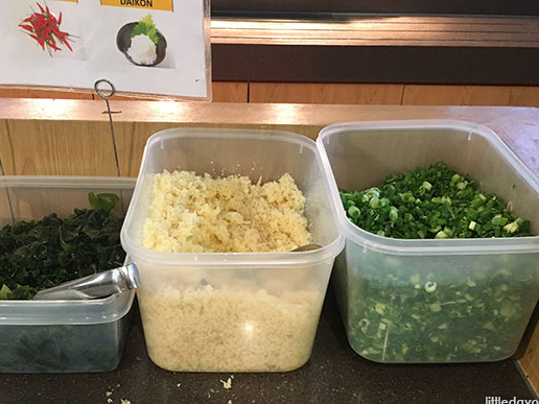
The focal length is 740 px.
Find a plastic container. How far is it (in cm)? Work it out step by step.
Location: (439, 270)
Edges: (401, 122), (472, 360)
Apparent size = √((472 - 401)² + (360 - 122)²) = 248 px
Real size ≈ 22.0 cm
Distance from the camera = focal length × real size / apparent size = 740 × 22.0 / 248 = 65.6 cm
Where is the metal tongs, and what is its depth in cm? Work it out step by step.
Location: (94, 285)
Edges: (33, 299), (137, 276)
Apparent size = √((137 - 33)² + (299 - 276)²) = 107 px
Real size ≈ 9.2 cm
Distance from the camera = focal length × real size / apparent size = 740 × 9.2 / 107 = 63.6 cm
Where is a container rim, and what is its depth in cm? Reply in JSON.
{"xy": [448, 244], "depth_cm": 61.0}
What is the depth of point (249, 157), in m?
0.800
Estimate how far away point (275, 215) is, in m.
0.738
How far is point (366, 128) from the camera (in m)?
0.791
